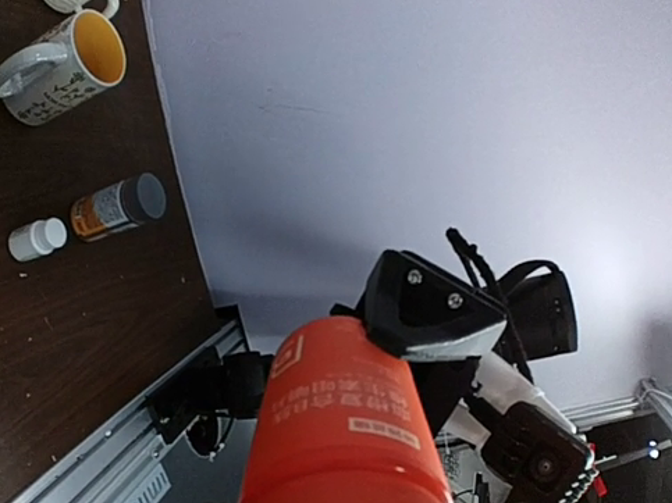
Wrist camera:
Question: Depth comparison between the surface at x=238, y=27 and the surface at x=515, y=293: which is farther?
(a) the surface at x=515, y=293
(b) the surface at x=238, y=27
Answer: (b) the surface at x=238, y=27

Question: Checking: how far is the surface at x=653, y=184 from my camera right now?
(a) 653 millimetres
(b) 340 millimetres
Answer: (a) 653 millimetres

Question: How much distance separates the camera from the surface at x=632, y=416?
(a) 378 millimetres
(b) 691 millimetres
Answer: (b) 691 millimetres

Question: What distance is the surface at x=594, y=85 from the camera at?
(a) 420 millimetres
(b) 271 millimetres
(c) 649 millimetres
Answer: (c) 649 millimetres

